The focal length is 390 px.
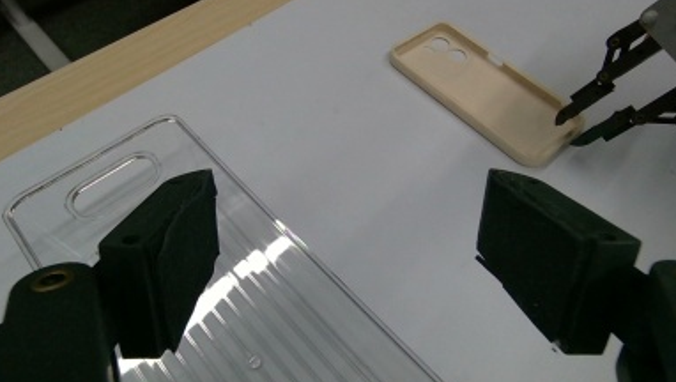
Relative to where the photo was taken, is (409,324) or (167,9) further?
(167,9)

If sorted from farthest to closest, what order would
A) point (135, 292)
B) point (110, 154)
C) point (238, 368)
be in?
point (110, 154) → point (238, 368) → point (135, 292)

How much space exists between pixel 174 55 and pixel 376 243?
0.285 m

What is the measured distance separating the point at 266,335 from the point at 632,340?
19.5cm

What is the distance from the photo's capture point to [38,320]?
2.17 inches

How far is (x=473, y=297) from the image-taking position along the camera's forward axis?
250 mm

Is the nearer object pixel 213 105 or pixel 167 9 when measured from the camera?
pixel 213 105

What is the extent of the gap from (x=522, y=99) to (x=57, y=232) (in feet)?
1.270

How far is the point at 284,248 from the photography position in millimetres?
259

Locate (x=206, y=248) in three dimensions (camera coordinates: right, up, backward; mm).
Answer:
(-31, -13, -89)

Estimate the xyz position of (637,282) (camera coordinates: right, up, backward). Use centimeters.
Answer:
(5.4, -1.6, -7.0)

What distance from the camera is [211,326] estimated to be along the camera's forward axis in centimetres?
22.8

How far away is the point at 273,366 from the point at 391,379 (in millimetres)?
69

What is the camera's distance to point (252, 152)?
300 millimetres

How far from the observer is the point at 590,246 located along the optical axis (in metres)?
0.070

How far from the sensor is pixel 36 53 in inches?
47.98

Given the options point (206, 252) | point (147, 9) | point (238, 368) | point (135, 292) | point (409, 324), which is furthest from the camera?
point (147, 9)

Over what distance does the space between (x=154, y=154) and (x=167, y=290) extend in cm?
25.4

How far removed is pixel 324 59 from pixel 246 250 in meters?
0.203

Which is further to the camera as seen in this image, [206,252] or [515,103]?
[515,103]

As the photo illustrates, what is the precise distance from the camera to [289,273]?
0.250m

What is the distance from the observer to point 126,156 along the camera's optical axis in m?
0.290

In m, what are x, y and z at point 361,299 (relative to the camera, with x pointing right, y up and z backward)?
(0.015, -0.069, -0.244)
